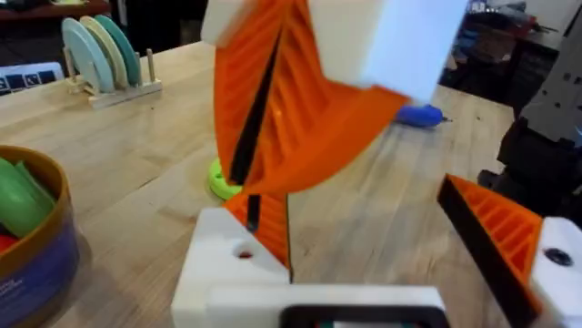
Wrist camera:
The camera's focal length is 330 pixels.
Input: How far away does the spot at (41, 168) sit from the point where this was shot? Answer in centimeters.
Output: About 27.5 cm.
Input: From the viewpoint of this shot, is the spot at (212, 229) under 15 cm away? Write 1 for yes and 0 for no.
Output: 1
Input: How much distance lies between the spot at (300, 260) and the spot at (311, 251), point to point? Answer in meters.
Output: About 0.019 m.
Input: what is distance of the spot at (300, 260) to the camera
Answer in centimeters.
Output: About 34.7 cm.
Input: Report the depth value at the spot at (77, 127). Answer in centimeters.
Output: About 47.6 cm.
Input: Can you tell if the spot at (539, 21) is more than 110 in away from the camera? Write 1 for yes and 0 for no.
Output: 0
